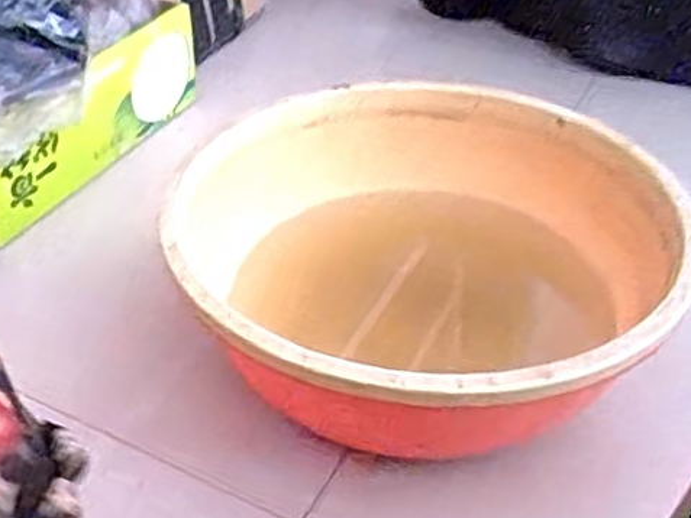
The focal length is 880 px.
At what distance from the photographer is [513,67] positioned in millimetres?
1219

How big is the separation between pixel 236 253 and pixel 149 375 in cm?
13.1

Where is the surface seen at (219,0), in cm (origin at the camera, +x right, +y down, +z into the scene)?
(-17.0, -35.0, 117.2)

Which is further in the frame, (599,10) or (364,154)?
(599,10)

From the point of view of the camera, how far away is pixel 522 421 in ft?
1.92

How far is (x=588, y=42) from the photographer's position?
1.25 m

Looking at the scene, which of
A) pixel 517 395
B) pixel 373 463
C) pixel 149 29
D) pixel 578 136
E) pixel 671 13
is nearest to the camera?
pixel 517 395

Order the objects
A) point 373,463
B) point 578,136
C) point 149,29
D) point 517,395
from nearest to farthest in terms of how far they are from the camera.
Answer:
1. point 517,395
2. point 373,463
3. point 578,136
4. point 149,29

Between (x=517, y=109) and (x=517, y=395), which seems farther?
(x=517, y=109)

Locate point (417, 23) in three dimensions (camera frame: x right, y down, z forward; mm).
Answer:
(102, -331, 1237)

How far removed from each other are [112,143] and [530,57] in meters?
0.59

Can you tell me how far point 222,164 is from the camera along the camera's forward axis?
2.379 feet

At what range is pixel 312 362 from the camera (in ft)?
1.64

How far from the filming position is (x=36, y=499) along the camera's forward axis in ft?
1.02

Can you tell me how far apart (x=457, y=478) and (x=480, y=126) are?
0.32 m

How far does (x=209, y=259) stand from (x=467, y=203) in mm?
236

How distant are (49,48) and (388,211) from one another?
0.34 metres

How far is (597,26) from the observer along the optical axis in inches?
48.13

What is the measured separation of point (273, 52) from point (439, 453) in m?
0.80

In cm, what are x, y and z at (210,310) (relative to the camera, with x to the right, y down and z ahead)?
(-8.2, 3.1, 53.2)

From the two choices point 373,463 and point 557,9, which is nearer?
point 373,463

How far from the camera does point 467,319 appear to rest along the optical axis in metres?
0.81

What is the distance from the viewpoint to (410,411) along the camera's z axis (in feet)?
1.95
